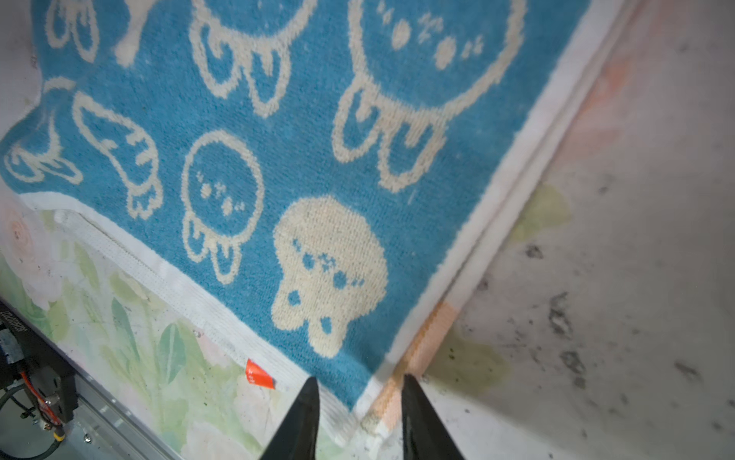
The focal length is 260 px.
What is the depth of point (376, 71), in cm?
8.4
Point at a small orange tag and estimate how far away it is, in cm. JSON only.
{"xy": [258, 375], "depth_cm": 14.5}
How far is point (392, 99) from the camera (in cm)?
8.3
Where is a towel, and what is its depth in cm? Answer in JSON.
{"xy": [278, 138], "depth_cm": 9.9}
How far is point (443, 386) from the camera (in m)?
0.105
